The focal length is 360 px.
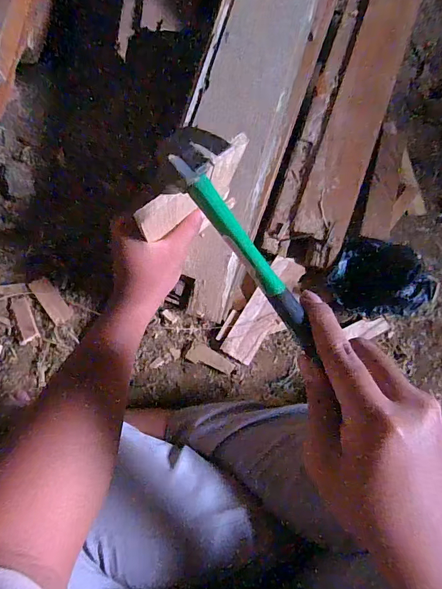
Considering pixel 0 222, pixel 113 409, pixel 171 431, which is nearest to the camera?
pixel 113 409

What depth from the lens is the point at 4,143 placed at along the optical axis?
2.332ft

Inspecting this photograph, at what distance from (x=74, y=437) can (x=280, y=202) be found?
1.611ft

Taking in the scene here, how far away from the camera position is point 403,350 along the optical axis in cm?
62.2

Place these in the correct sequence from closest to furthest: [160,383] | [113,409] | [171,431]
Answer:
[113,409], [171,431], [160,383]

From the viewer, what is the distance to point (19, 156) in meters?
0.696

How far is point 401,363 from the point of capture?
0.616 metres

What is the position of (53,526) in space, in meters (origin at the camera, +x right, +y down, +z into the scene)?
(-0.136, 0.188, 0.293)

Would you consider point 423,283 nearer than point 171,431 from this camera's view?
No

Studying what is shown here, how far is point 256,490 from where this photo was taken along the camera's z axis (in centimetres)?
42.3

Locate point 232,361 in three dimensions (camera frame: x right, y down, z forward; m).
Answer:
(0.018, 0.110, 0.592)

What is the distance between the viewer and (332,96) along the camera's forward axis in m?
0.652

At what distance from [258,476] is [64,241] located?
1.679 feet

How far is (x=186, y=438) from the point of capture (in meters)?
0.482

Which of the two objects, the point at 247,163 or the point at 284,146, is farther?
the point at 284,146

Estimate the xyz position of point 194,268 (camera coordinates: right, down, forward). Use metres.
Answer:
(-0.037, -0.036, 0.496)

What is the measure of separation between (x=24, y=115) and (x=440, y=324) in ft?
2.934

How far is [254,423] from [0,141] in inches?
28.16

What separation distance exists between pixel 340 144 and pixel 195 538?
0.630 m

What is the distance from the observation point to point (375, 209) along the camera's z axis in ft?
2.281

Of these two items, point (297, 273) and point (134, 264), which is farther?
point (297, 273)

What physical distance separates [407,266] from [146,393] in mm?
517

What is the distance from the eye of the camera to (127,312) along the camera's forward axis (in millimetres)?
375
